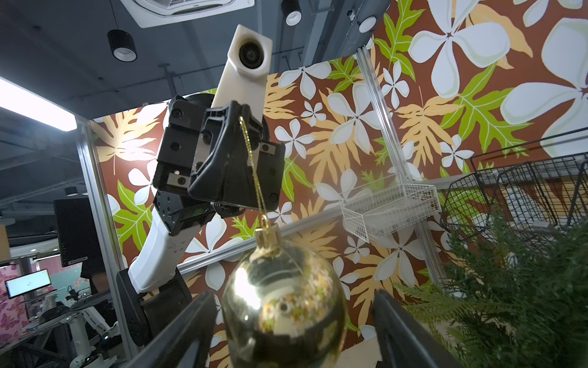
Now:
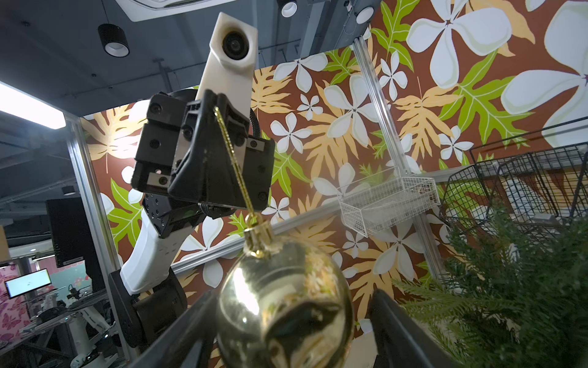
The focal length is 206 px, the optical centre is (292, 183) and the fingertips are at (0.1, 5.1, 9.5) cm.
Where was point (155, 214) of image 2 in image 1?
[166, 212]
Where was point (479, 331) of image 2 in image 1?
[478, 334]
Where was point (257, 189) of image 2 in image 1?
[269, 191]
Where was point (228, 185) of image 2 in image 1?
[244, 187]
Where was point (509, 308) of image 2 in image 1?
[507, 310]
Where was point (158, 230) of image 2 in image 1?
[169, 228]
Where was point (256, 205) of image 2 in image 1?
[268, 205]
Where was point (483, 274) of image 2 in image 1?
[482, 278]
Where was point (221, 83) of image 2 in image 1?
[237, 90]
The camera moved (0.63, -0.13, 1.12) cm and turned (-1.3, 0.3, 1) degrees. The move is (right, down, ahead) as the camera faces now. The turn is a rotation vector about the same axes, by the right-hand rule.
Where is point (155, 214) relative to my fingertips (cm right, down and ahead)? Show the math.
Match in image 1: (166, 212)
Lens distortion: small
Without the rotation = (166, 212) rotated by (1.3, -0.3, -1) degrees = (165, 210)
Shift in x = 165 - 155 = 10 px
Pixels from centre = 165 - 292 = -127 px
Depth = (focal length * move right - pixels from centre * move ahead) / shift = (206 * 0.63 - (-127) * 1.12) / 10 = (129.78 - (-142.24)) / 10 = 272.02 / 10 = 27.2 cm
Right of the camera ~ -18.2 cm
Down from the camera ~ 3.9 cm
From the fingertips = (right, down, depth) - fingertips = (-18.2, 3.9, 27.2) - (0.1, 5.1, 9.5) = (-18.3, -1.2, 17.7) cm
Between the fingers? no
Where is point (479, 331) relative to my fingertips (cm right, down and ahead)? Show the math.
Match in image 1: (478, 334)
Lens distortion: small
Without the rotation = (478, 334) rotated by (1.3, -0.3, -1) degrees = (476, 323)
Shift in y = 323 - 331 = -8 px, too small to triangulate
Depth by eye ~ 22.3 cm
Right of the camera ~ 20.2 cm
Down from the camera ~ 14.9 cm
From the fingertips = (right, down, depth) - fingertips = (20.2, 14.9, 22.3) - (0.1, 5.1, 9.5) = (20.1, 9.8, 12.8) cm
Between the fingers? no
